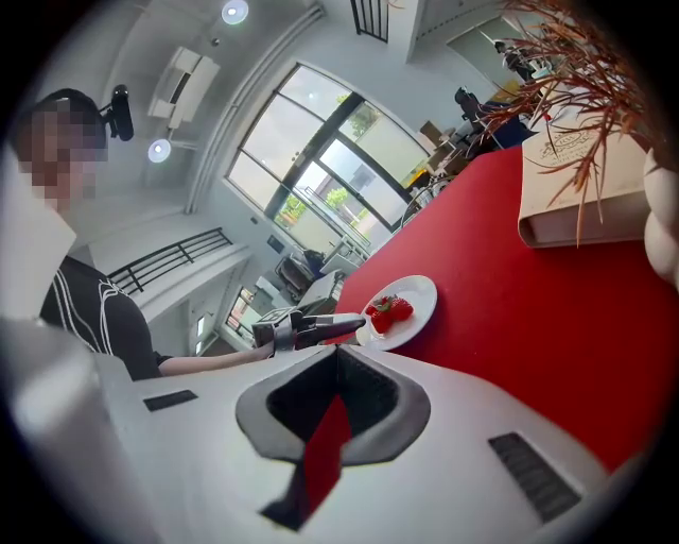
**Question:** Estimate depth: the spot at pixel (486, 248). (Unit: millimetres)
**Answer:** 179

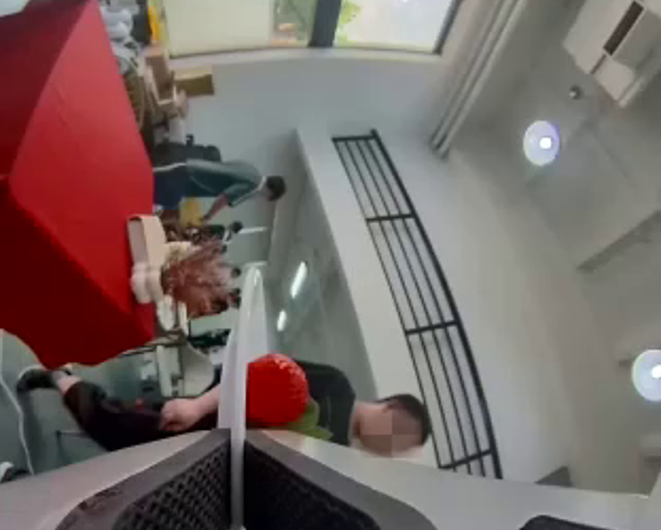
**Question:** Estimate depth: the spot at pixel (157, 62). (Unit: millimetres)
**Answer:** 2685

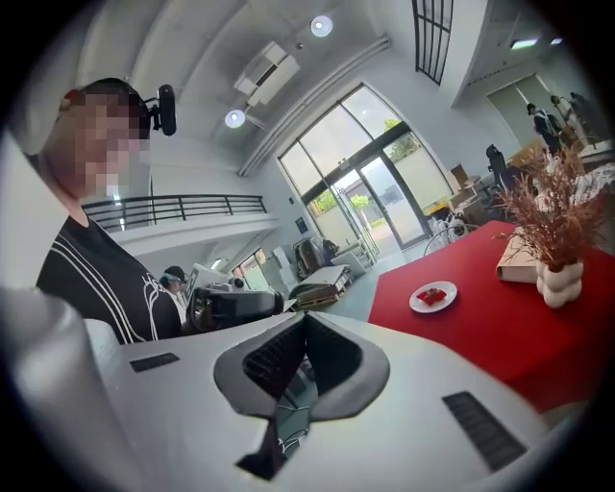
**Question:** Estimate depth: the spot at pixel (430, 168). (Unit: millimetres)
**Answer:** 2538

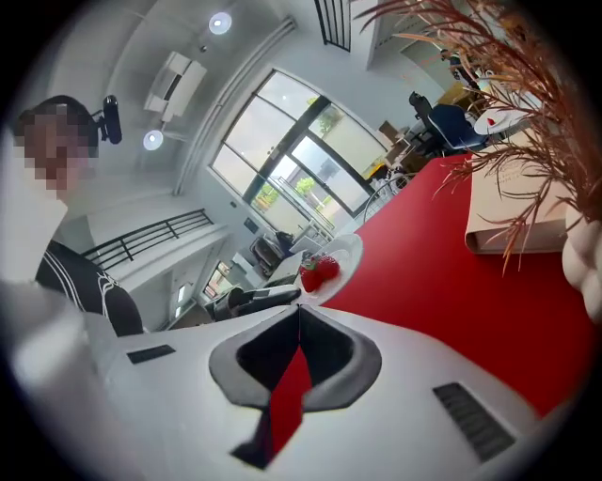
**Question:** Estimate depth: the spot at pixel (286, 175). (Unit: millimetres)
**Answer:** 3541

